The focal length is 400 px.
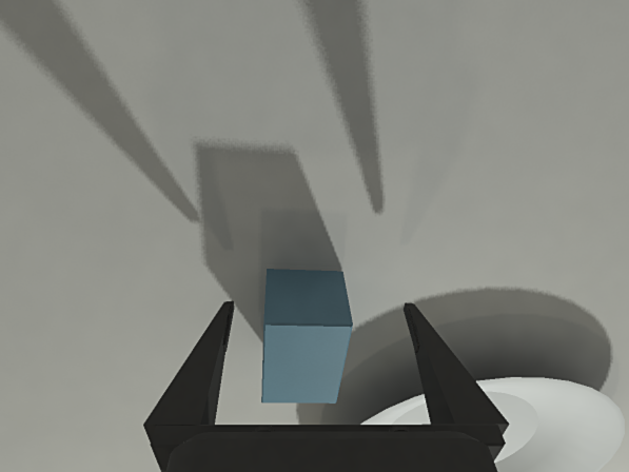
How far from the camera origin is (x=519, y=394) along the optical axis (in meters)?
0.226

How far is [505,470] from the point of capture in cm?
27.5

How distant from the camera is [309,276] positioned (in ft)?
0.548

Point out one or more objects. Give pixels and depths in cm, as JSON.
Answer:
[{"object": "plate", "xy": [539, 431], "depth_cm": 25.2}, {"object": "block", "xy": [305, 336], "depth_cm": 14.8}]

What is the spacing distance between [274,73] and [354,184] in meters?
0.048

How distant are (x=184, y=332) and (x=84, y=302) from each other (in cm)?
4.5

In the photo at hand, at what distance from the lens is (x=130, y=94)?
0.126 metres

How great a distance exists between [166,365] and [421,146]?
16.0cm

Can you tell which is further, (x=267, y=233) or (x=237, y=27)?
(x=267, y=233)

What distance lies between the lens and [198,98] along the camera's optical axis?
0.128 meters

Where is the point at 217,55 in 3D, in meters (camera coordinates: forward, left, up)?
(0.121, 0.029, 0.055)

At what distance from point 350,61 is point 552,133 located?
77 mm

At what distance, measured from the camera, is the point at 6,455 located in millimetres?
241

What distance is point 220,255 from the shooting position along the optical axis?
16.4 centimetres

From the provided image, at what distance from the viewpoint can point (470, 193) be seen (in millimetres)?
155

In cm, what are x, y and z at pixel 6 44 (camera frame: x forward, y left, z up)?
(11.6, 9.0, 5.6)

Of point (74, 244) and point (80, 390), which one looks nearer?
point (74, 244)

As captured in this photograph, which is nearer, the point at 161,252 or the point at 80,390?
the point at 161,252
